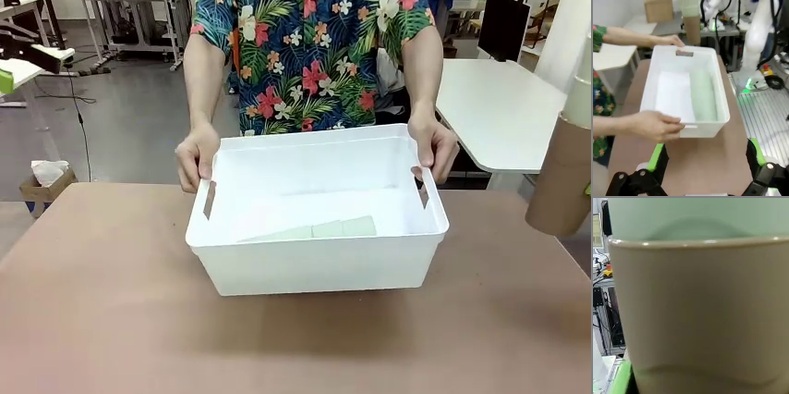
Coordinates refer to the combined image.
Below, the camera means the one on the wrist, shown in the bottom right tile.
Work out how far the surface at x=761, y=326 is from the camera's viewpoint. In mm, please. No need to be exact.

93 millimeters

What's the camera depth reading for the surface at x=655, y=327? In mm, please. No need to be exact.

96 millimeters

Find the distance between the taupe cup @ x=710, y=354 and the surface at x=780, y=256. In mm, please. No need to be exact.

36 millimeters

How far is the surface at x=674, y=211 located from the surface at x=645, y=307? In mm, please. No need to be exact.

31 millimeters

